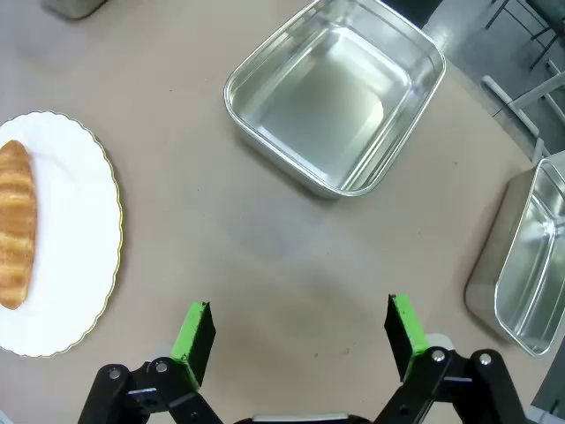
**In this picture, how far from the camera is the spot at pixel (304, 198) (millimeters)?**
260 millimeters

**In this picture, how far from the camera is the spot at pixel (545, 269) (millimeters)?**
284 millimeters

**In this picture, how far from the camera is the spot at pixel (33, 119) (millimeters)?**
223 millimeters

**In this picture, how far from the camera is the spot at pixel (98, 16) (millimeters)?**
257 millimeters

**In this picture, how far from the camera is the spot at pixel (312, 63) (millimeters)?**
276 millimeters

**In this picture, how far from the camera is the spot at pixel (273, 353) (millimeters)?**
241 millimeters

